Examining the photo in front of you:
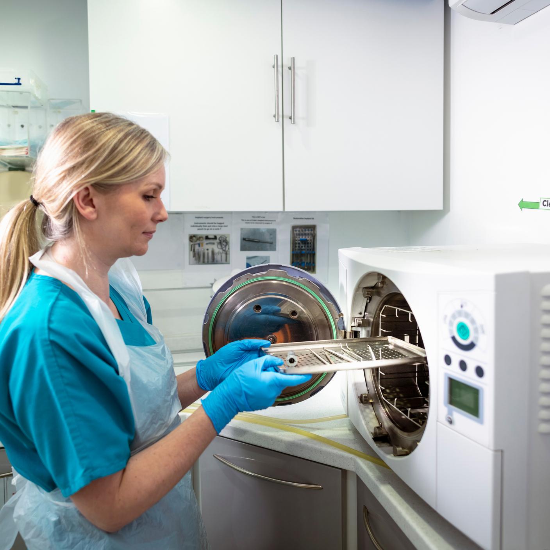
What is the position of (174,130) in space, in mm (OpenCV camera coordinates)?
(-325, -466, 1449)

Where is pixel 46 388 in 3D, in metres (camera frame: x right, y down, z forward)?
(-0.33, 0.16, 0.65)

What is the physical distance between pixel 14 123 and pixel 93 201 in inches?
39.7

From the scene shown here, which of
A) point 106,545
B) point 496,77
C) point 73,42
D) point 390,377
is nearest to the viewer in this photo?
point 106,545

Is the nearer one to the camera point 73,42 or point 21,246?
point 21,246

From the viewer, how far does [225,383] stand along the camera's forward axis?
35.1 inches

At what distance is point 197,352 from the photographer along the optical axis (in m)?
1.89

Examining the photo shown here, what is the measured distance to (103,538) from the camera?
2.65ft

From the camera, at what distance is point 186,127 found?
4.77ft

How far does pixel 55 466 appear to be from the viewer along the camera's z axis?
2.17ft

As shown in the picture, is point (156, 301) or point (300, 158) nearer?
point (300, 158)

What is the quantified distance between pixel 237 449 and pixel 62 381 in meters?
0.69

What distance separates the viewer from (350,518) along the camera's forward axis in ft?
3.59

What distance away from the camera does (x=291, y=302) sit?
1155 millimetres

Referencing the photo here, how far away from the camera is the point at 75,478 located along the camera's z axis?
2.15ft

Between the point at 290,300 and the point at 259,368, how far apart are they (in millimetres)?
312

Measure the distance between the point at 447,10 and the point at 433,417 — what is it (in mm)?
1524

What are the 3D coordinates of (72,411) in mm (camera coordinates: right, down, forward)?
(-296, 201, 658)

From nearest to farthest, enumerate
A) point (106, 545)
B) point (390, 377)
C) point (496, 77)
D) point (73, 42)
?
point (106, 545)
point (390, 377)
point (496, 77)
point (73, 42)

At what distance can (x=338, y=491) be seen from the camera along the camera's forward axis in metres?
1.09

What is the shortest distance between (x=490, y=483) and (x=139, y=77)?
4.61 feet

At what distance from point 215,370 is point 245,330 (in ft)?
0.45
